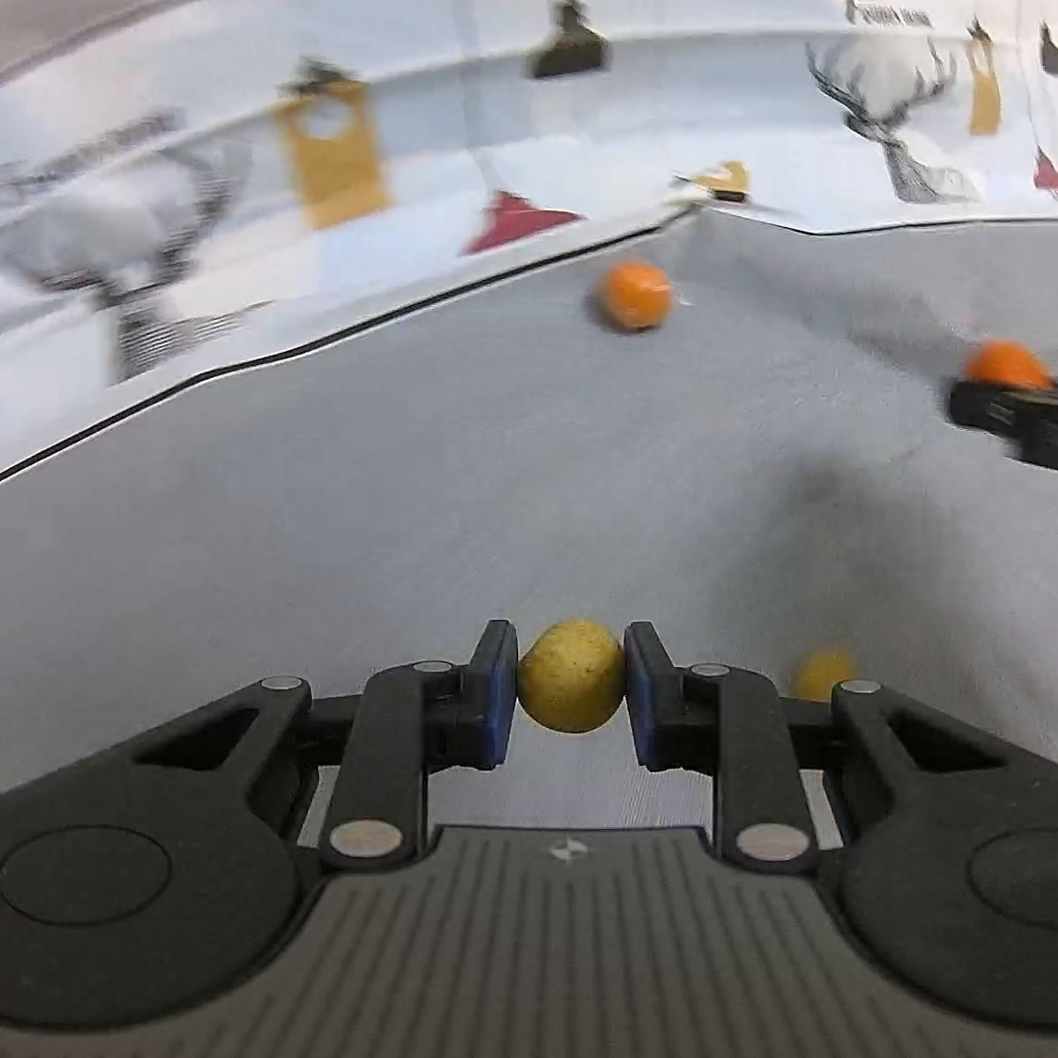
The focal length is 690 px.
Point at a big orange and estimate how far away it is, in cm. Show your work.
Position in the image: (637, 291)
Endpoints: (599, 295), (671, 295)
Apparent size = 671 - 599 = 72 px
Real size ~ 4.1 cm
Depth = focal length * real size / apparent size = 690 * 4.1 / 72 = 39.3 cm
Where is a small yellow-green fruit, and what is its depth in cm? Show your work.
Position in the image: (570, 677)
Endpoints: (570, 620), (570, 732)
Apparent size = 732 - 620 = 112 px
Real size ~ 2.2 cm
Depth = focal length * real size / apparent size = 690 * 2.2 / 112 = 13.6 cm
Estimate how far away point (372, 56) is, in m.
0.365
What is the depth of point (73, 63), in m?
0.276
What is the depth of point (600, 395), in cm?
36.2
